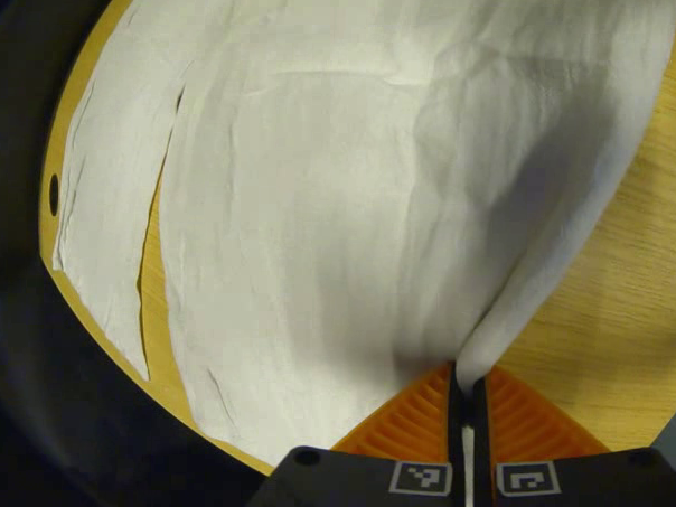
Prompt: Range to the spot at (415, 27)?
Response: Around 11.3 centimetres.

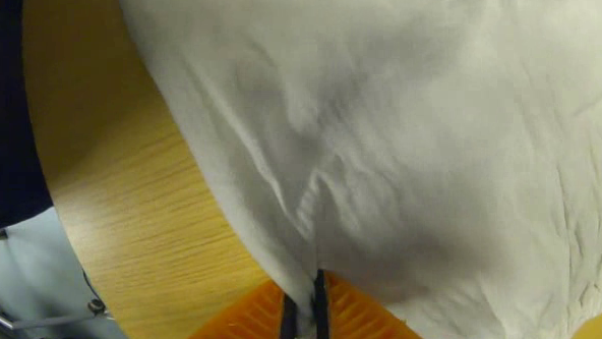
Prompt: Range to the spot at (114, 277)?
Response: Around 13.7 centimetres.

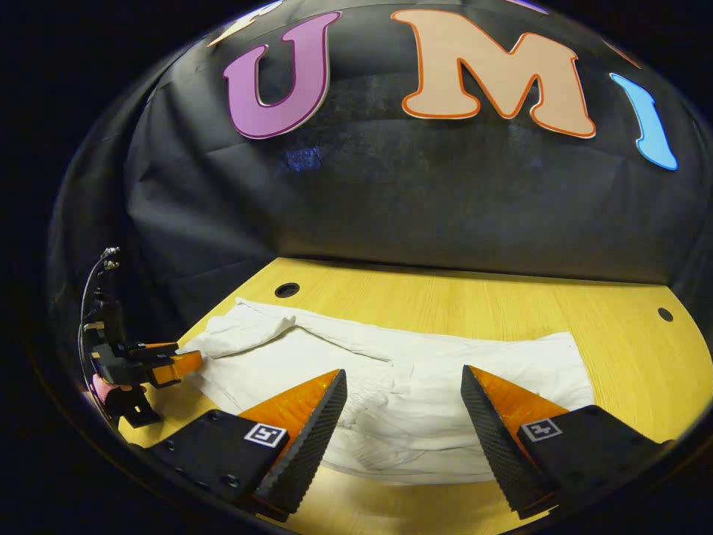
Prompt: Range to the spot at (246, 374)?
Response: Around 27.4 centimetres.

